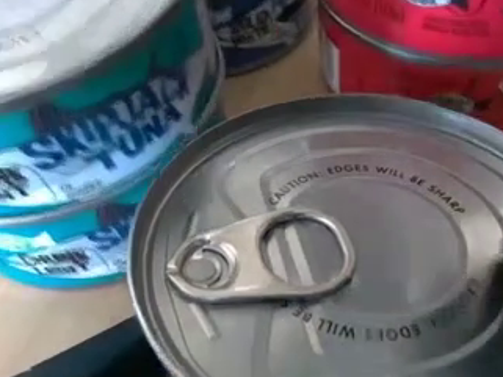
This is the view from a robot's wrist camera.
1. Scanning this image left to right, as in English, would you reach the blue-labelled can @ (13, 93) before or after the centre?
[A] after
[B] before
[B] before
2. Moving sideways at a steady speed, the blue-labelled can @ (13, 93) would exit the picture slowest by heading which way, right or left?
[A] left
[B] right
[B] right
